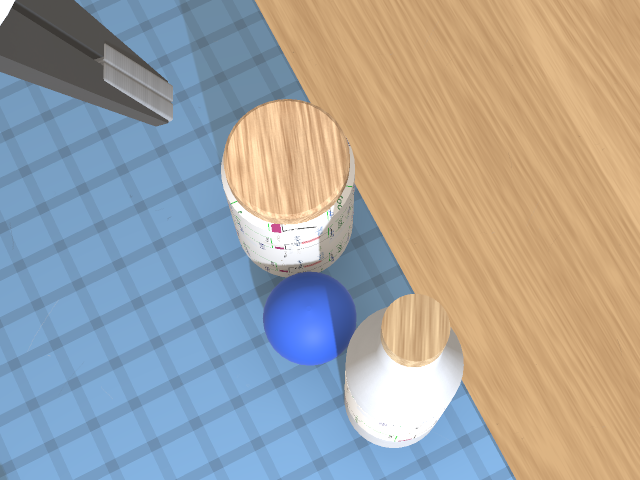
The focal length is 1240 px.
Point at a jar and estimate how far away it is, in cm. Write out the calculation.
Location: (290, 186)
Edges: (224, 188), (353, 188)
Span in pixels = 353 - 224 = 129 px
Real span ≈ 7.1 cm
Distance from the camera = focal length · real span / span in pixels = 1240 · 7.1 / 129 = 68.2 cm
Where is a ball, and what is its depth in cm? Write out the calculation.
Location: (309, 318)
Edges: (276, 351), (342, 285)
Span in pixels = √((342 - 276)² + (351 - 285)²) = 93 px
Real span ≈ 5.5 cm
Distance from the camera = focal length · real span / span in pixels = 1240 · 5.5 / 93 = 73.3 cm
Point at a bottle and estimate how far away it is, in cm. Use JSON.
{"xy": [402, 371], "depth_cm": 56.7}
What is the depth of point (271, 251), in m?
0.72
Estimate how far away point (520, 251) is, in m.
1.69
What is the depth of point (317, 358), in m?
0.73
